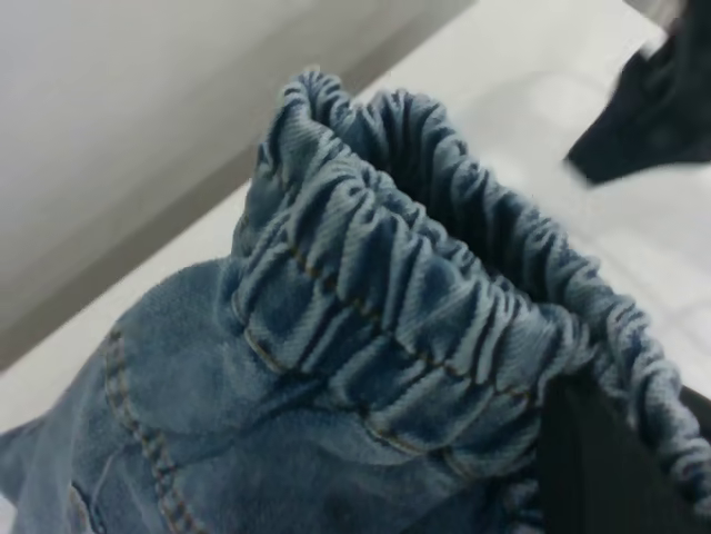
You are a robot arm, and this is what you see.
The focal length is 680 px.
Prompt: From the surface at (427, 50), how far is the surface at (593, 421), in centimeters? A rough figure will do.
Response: Roughly 42 centimeters.

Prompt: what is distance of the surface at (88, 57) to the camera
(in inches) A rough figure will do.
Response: The depth is 15 inches.

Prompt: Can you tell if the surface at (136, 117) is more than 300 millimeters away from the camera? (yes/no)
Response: yes

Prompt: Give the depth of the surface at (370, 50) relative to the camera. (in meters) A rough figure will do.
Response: Roughly 0.57 meters.

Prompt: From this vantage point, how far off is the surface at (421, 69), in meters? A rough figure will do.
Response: Approximately 0.48 meters.

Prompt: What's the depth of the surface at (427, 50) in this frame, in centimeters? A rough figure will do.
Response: The surface at (427, 50) sits about 49 centimeters away.

